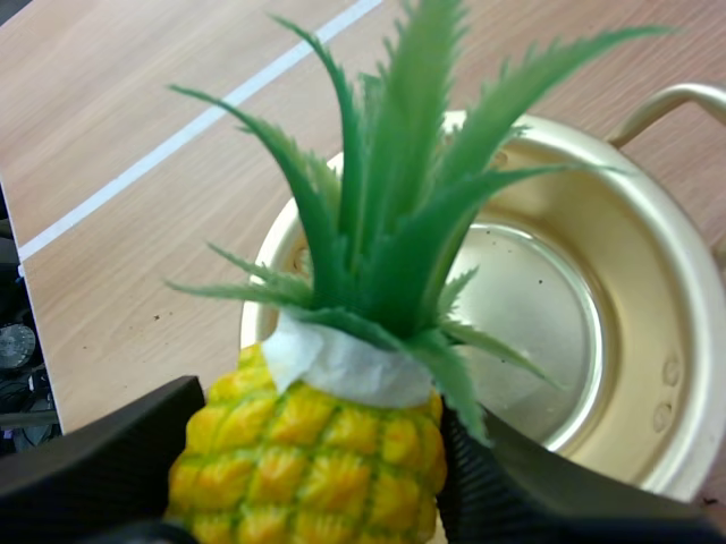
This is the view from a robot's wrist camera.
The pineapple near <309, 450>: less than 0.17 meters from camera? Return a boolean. True
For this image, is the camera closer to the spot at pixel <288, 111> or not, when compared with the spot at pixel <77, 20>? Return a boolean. True
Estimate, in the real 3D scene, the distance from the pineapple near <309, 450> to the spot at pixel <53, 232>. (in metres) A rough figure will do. Roughly 0.34 meters.
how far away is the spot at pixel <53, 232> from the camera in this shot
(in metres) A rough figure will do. Roughly 0.32 meters.
